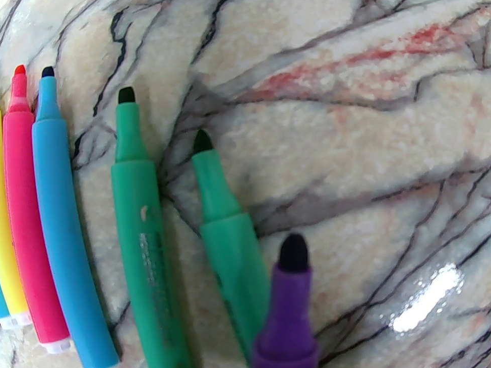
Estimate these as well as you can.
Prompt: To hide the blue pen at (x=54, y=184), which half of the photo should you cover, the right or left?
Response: Left.

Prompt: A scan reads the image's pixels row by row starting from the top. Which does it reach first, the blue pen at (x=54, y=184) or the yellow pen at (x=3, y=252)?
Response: The blue pen.

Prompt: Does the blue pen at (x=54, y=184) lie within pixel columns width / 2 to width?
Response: No.

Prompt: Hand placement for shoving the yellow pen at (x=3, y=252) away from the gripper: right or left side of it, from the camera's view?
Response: Right.

